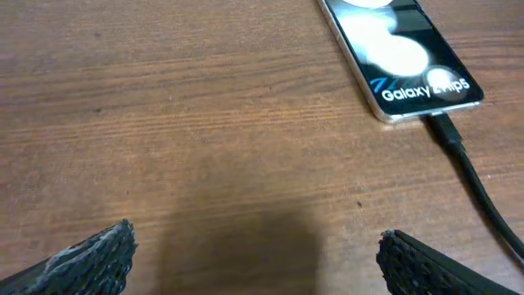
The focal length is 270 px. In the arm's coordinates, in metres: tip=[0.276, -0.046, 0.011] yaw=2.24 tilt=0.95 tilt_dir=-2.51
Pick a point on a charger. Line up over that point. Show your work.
Charger: at (479, 192)
Spot straight below the gripper: (257, 251)
Offset right in the image ≈ 0.115 m
Offset up in the image ≈ 0.030 m
Image right, in the arm's axes = (cos(yaw), sin(yaw)) = (cos(2.24), sin(2.24)) = (-0.620, 0.784)
Image up, in the arm's axes = (-sin(yaw), cos(yaw)) = (-0.784, -0.620)
Move = offset right × image right + offset up × image up = 0.115 × (-0.620, 0.784) + 0.030 × (-0.784, -0.620) = (-0.095, 0.072) m
Goal = tip + move = (0.276, -0.046) + (-0.095, 0.072) = (0.181, 0.026) m
Length of the move = √((-0.095)² + 0.072²) = 0.119 m
Already lined up (within 0.02 m)? 0.119 ≥ 0.02, so no
